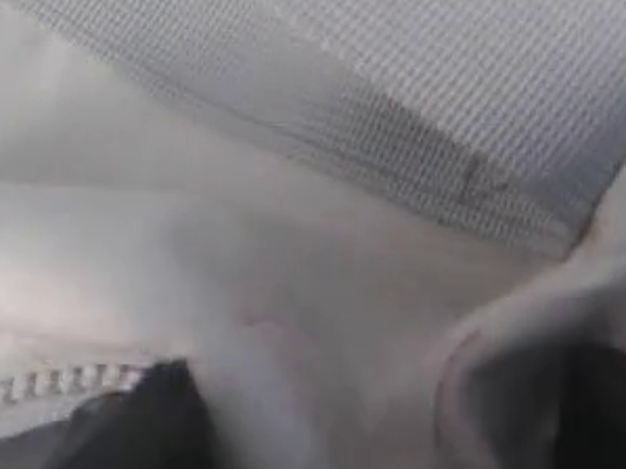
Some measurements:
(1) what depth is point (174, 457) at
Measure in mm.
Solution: Approx. 101 millimeters.
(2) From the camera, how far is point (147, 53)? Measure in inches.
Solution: Approx. 6.0 inches.
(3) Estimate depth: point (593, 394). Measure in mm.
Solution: Approx. 110 millimeters.
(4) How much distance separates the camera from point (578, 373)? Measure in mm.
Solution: Approx. 114 millimeters.
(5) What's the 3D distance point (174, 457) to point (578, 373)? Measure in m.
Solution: Approx. 0.045 meters.
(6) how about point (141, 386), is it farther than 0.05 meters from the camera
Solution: Yes.
